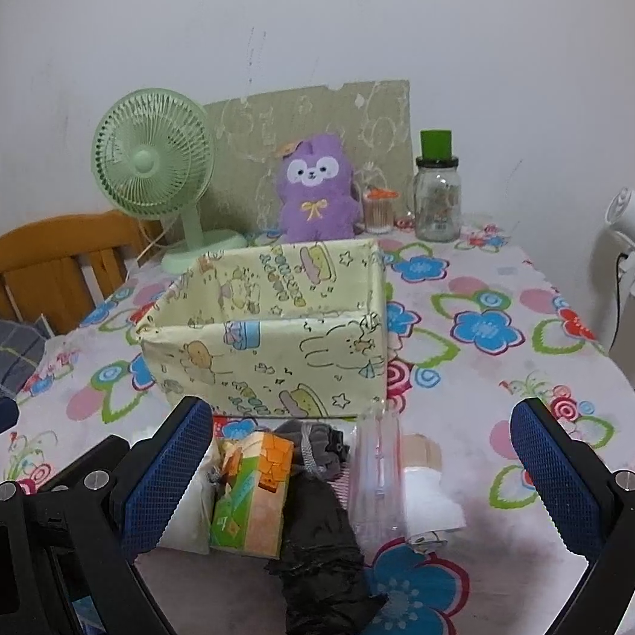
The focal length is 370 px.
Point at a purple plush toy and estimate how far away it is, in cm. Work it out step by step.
Position in the image: (316, 197)
Opposite edges: (277, 191), (353, 185)
Apparent size = √((353 - 277)² + (191 - 185)²) = 76 px
True size ≈ 13.5 cm
Depth = focal length × true size / apparent size = 370 × 13.5 / 76 = 65.7 cm
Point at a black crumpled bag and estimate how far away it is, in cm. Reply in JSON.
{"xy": [322, 553], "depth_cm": 16.5}
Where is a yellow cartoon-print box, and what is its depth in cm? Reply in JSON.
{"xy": [274, 360], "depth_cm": 26.0}
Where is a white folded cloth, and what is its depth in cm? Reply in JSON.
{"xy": [430, 492], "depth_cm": 21.0}
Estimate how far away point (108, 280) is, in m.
0.78
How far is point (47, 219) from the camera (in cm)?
70.0
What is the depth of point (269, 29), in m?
0.56
